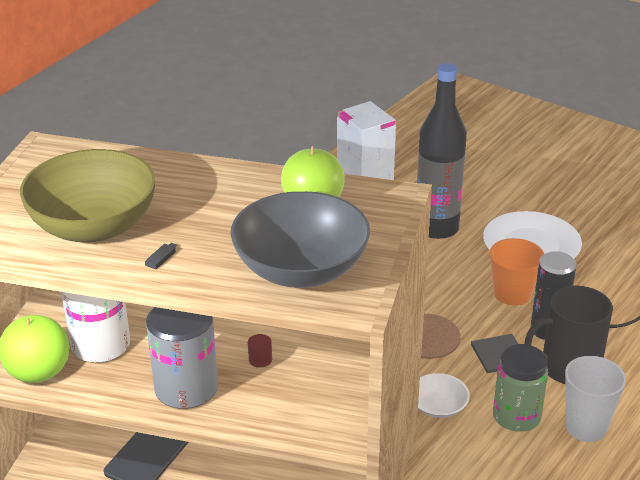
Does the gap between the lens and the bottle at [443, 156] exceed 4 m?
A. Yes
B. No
B
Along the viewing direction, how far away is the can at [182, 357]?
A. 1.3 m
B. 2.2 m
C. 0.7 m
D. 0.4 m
A
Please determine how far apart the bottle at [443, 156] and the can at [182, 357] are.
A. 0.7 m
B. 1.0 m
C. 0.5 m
A
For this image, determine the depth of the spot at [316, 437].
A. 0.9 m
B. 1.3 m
B
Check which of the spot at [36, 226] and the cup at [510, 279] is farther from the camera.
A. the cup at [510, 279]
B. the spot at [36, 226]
A
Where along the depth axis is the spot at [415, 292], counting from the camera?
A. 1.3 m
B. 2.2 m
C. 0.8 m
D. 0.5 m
A
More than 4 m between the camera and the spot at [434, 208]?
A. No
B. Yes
A
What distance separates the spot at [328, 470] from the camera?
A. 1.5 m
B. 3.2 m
A
